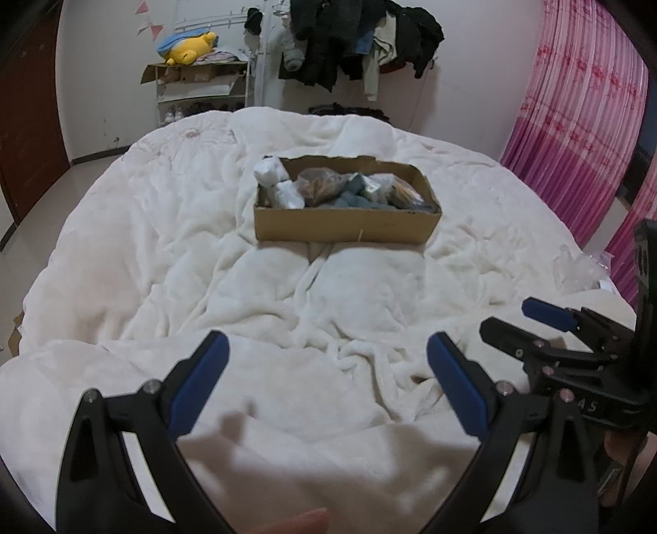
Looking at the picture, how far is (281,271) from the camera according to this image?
1.048 ft

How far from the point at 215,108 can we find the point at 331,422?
84.24 inches

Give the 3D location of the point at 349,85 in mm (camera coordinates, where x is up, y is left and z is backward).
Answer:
(1496, -200, -1698)

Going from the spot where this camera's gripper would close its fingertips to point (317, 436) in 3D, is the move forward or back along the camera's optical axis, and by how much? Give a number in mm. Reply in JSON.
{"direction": "forward", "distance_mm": 30}

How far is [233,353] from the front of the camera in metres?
0.195

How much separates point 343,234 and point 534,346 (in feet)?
0.895

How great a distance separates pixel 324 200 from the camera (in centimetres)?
34.4

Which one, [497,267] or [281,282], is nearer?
[281,282]

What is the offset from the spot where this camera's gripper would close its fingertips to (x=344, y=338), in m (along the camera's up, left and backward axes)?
(-0.043, -0.021, -0.131)

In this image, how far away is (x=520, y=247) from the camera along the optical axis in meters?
0.496

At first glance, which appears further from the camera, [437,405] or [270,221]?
[270,221]

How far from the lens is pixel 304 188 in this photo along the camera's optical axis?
34.0 cm

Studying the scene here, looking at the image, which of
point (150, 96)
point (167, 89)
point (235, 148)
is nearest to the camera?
point (235, 148)

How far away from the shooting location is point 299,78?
1309mm

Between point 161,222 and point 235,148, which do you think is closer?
point 161,222

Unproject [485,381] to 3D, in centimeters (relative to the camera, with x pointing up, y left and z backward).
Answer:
(-4.0, -5.6, -6.8)

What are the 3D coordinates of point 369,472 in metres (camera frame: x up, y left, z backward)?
(-0.136, -0.029, -0.122)

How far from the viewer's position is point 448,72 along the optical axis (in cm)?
156.5

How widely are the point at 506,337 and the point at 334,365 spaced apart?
0.152 metres

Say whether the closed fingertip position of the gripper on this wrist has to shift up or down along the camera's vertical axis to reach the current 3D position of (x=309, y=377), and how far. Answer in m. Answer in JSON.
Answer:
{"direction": "down", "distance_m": 0.058}

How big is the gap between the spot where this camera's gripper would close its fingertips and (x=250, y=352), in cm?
10.4

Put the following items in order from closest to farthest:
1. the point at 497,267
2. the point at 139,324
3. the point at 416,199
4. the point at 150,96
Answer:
the point at 139,324, the point at 416,199, the point at 497,267, the point at 150,96

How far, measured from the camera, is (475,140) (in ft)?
6.883

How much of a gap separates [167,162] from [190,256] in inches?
14.82

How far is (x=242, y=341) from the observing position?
218mm

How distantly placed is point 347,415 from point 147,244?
379mm

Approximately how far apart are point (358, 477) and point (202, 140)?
0.793 metres
